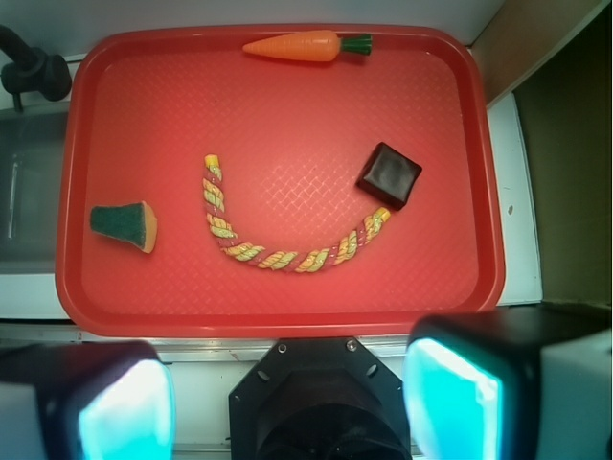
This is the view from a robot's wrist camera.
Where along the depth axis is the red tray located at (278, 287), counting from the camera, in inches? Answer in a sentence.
The red tray located at (278, 287) lies at roughly 11.2 in from the camera.
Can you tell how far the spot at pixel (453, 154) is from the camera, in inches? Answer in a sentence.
The distance from the camera to the spot at pixel (453, 154) is 11.8 in.
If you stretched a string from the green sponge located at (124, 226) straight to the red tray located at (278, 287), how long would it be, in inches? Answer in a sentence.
The Euclidean distance from the green sponge located at (124, 226) to the red tray located at (278, 287) measures 5.6 in.
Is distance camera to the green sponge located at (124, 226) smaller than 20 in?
Yes
